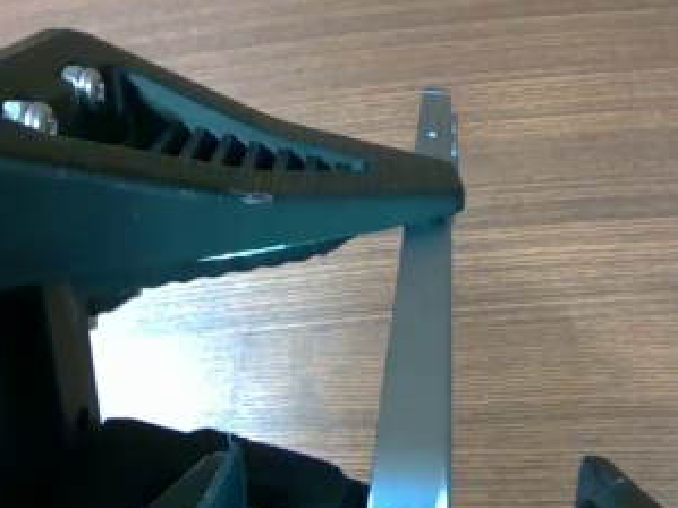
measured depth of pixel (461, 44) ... 436 mm
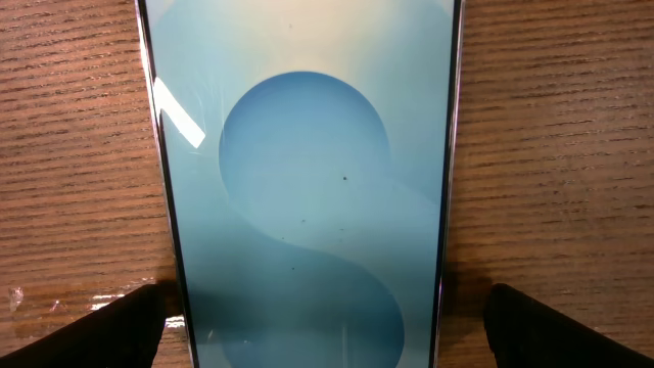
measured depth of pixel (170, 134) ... 82 mm
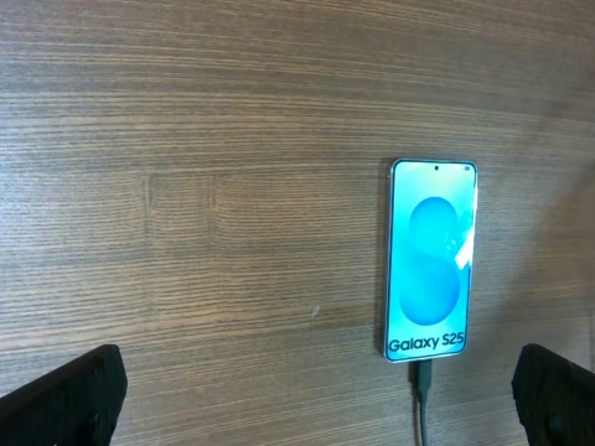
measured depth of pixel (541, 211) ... 321 mm
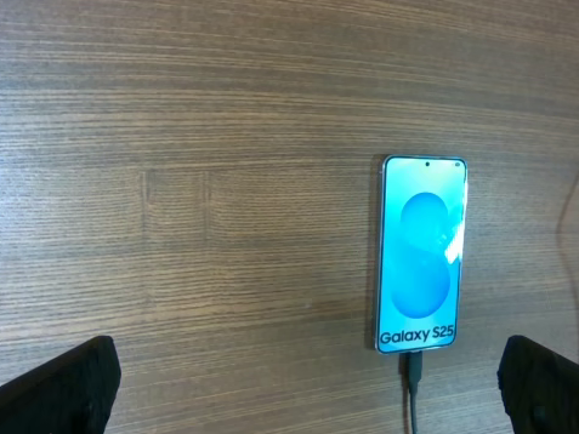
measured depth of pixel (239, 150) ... 255 mm
